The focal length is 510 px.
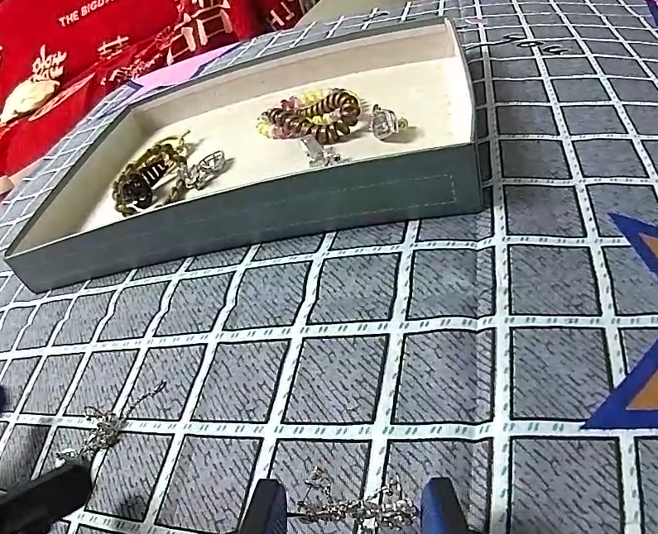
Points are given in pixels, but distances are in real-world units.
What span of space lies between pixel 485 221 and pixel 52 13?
2.018 meters

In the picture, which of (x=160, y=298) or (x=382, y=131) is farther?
(x=382, y=131)

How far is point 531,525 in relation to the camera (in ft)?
0.382

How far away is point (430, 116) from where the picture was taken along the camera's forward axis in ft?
0.968

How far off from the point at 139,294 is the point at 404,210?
0.139 meters

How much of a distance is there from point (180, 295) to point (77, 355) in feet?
0.214

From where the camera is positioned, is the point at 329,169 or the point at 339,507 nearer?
the point at 339,507

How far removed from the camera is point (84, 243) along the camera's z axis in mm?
263

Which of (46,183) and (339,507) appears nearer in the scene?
(339,507)

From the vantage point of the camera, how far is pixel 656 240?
178 mm

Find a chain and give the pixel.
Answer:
(356, 507)

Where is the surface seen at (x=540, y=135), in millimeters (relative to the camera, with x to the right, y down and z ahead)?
(111, -75, 252)

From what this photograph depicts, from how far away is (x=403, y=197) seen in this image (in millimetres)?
219

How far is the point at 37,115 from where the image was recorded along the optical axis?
1318 millimetres

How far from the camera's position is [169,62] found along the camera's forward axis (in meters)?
1.023

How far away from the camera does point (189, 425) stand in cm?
18.2

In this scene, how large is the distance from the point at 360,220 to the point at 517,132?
0.347ft

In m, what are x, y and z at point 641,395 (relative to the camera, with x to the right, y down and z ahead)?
(0.098, 0.036, 0.134)
